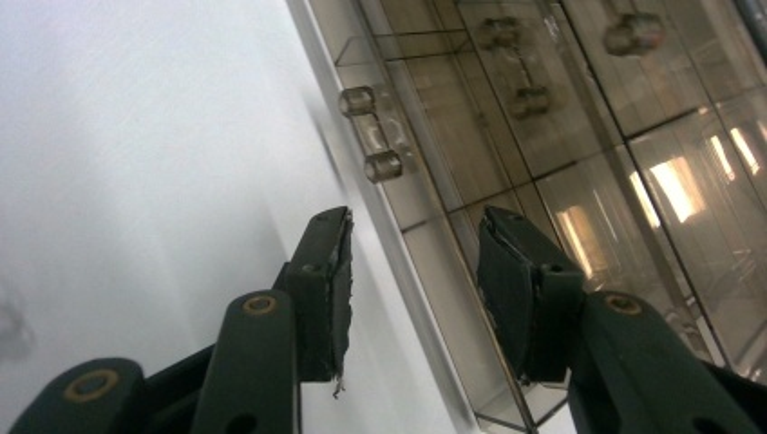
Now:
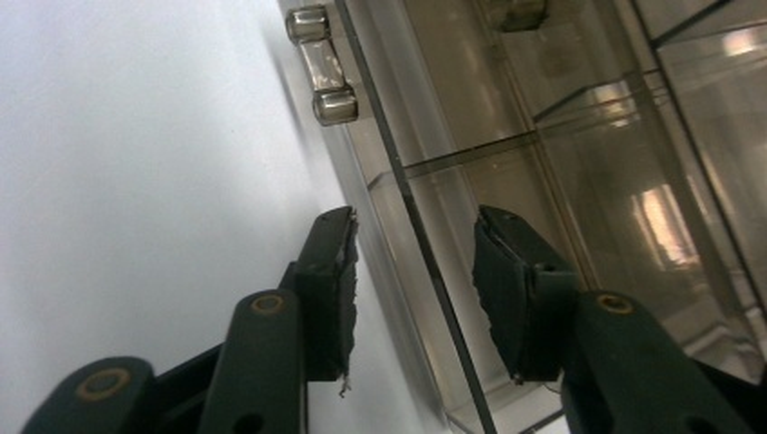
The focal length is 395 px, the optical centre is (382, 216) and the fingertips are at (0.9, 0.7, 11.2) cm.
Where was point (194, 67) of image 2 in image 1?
[251, 131]
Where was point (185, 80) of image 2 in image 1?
[244, 142]
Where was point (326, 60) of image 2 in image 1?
[373, 130]
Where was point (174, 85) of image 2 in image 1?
[235, 147]
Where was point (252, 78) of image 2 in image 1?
[299, 140]
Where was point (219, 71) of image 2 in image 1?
[272, 134]
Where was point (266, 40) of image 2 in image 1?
[309, 108]
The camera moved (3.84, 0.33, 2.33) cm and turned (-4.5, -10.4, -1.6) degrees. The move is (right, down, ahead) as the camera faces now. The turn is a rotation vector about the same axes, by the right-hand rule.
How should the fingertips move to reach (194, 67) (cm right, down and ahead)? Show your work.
Match in image 1: (251, 131)
Lens distortion: small
Without the rotation = (251, 131) rotated by (4.5, 10.4, 1.6) degrees = (328, 100)
Shift in x = 328 - 194 = 134 px
Pixels from centre = 328 - 382 = -54 px
Depth = (focal length * move right - pixels from centre * move ahead) / shift = (395 * 3.84 - (-54) * 2.33) / 134 = (1516.8 - (-125.82)) / 134 = 1642.62 / 134 = 12.3 cm
Right of the camera = (x - centre x) * depth / focal length = (194 - 382) * 12.3 / 395 = -5.9 cm
Down from the camera = (y - centre y) * depth / focal length = (67 - 216) * 12.3 / 395 = -4.6 cm
From the fingertips = (right, down, depth) - fingertips = (-5.9, -4.6, 12.3) - (0.9, 0.7, 11.2) = (-6.8, -5.3, 1.1) cm
Between the fingers? no
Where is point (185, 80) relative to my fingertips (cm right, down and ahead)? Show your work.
Match in image 1: (244, 142)
Lens distortion: small
Without the rotation = (244, 142) rotated by (4.5, 10.4, 1.6) degrees = (321, 111)
Shift in x = 321 - 185 = 136 px
Pixels from centre = 321 - 382 = -61 px
Depth = (focal length * move right - pixels from centre * move ahead) / shift = (395 * 3.84 - (-61) * 2.33) / 136 = (1516.8 - (-142.13)) / 136 = 1658.93 / 136 = 12.2 cm
Right of the camera = (x - centre x) * depth / focal length = (185 - 382) * 12.2 / 395 = -6.1 cm
Down from the camera = (y - centre y) * depth / focal length = (80 - 216) * 12.2 / 395 = -4.2 cm
From the fingertips = (right, down, depth) - fingertips = (-6.1, -4.2, 12.2) - (0.9, 0.7, 11.2) = (-7.0, -4.9, 1.0) cm
Between the fingers? no
